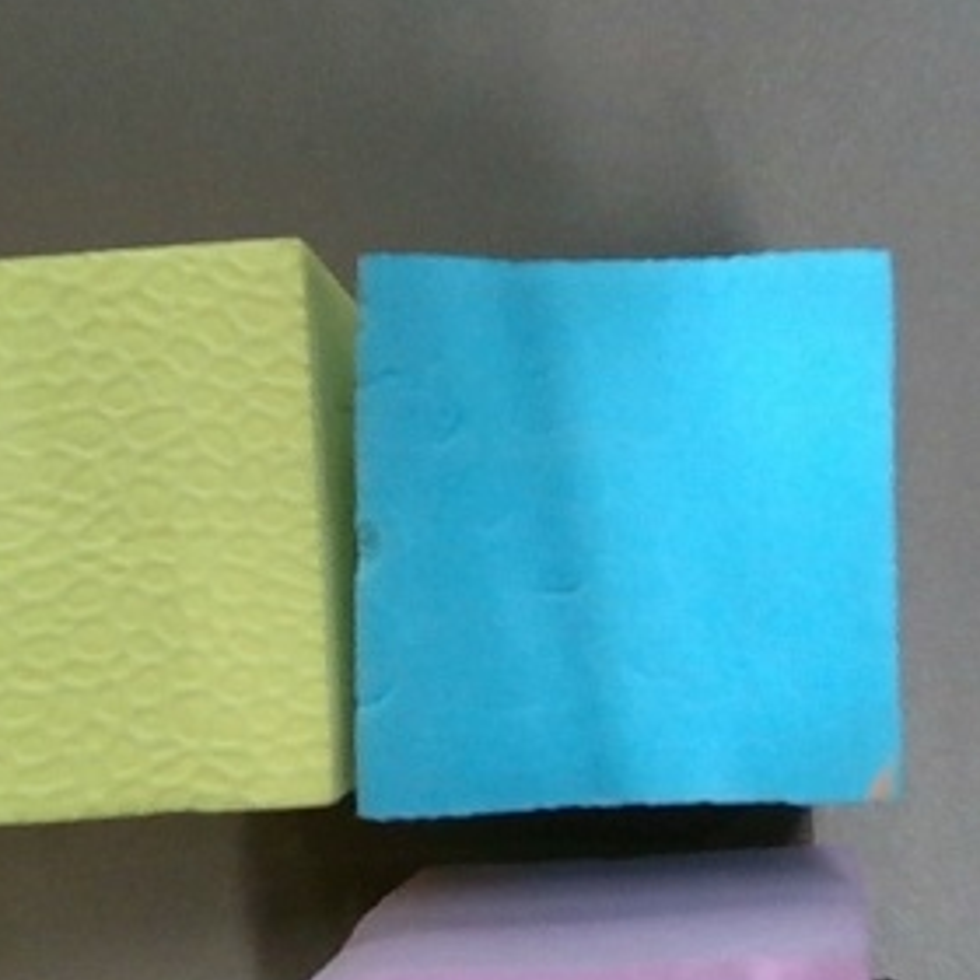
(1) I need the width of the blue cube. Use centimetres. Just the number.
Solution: 5.8
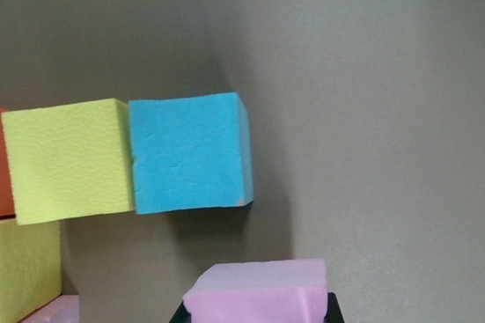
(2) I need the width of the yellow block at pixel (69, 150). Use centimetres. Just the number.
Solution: 6.1
